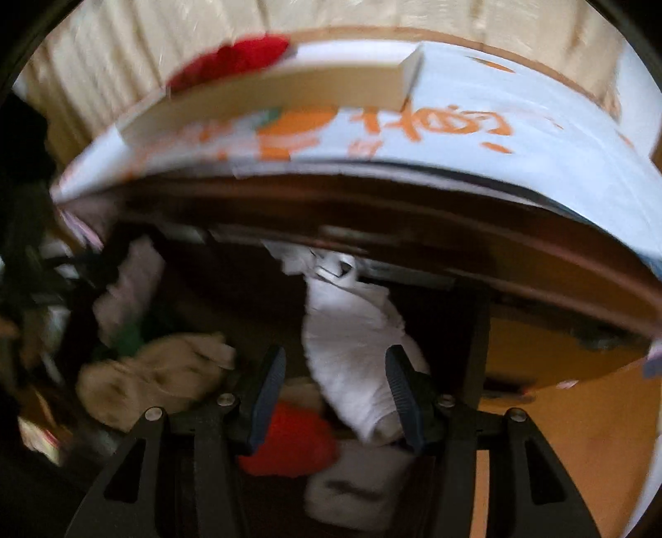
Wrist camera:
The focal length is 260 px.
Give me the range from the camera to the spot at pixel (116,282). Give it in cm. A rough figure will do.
21 centimetres.

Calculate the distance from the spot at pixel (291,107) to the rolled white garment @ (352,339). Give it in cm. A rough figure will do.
16 centimetres.

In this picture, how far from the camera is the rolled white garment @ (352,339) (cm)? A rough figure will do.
18 centimetres.

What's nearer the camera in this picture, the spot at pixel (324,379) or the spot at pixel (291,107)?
The spot at pixel (291,107).

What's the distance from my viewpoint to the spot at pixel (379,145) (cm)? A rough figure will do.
10 centimetres.

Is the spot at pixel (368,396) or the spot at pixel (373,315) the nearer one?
The spot at pixel (368,396).

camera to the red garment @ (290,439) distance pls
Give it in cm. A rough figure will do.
14 centimetres.

